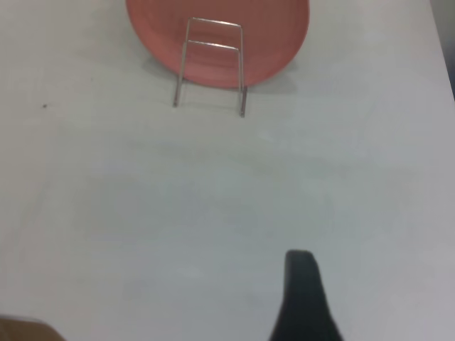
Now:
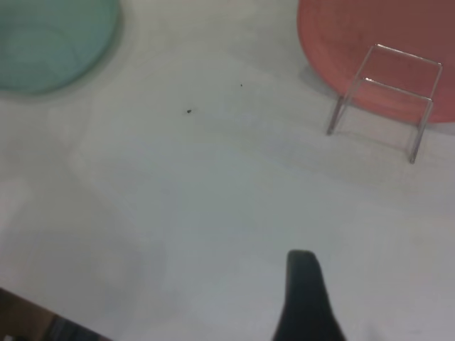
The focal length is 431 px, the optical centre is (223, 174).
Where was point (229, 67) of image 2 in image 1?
[78, 66]
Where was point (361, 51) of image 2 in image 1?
[185, 36]
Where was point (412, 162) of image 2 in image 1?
[243, 115]
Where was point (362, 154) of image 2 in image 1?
[204, 117]
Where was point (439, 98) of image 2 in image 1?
[251, 64]
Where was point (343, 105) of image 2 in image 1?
[183, 84]
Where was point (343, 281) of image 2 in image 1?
[207, 213]
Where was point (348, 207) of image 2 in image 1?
[201, 157]
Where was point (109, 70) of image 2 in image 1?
out of view
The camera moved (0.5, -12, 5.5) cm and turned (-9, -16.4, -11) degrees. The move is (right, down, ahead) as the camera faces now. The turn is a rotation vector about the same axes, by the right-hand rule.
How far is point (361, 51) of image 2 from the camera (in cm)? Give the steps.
Same point in image 1: (185, 36)
Lens distortion: small
Corrected for the turn = (185, 36) rotated by (9, 16.4, 11) degrees = (348, -41)
Disparity in y = -41 - 51 = -92 px
Pixels from centre = -41 - 174 = -215 px
Depth = (focal length * move down - pixels from centre * move ahead) / disparity = (431 * (-12) - (-215) * 5.5) / (-92) = (-5172 - (-1182.5)) / (-92) = -3989.5 / (-92) = 43.4 cm
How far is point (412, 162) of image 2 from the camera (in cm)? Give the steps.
Same point in image 1: (243, 115)
Lens distortion: small
Corrected for the turn = (243, 115) rotated by (9, 16.4, 11) degrees = (394, 56)
Disparity in y = 56 - 162 = -106 px
Pixels from centre = 56 - 174 = -118 px
Depth = (focal length * move down - pixels from centre * move ahead) / disparity = (431 * (-12) - (-118) * 5.5) / (-106) = (-5172 - (-649)) / (-106) = -4523 / (-106) = 42.7 cm
